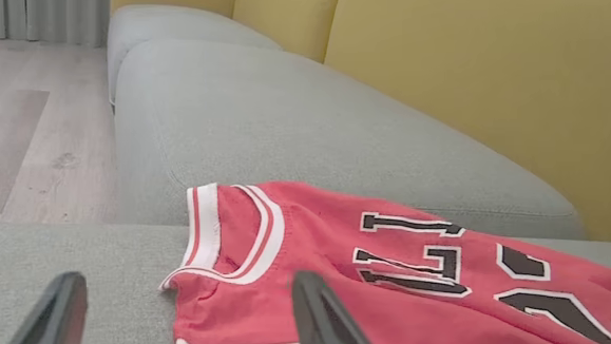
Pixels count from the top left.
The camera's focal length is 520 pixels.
Tell me the distance from the camera to pixel (229, 5).
2.68 m.
If you stretched a string from pixel (80, 21) straight to pixel (571, 155), how long would it be?
3.16 m.
If I'm looking through this camera, how far away is pixel (259, 29)?
2.21 m.
Tell me which of pixel (152, 141) and pixel (80, 21) sits nearer to the lens.
Pixel (152, 141).
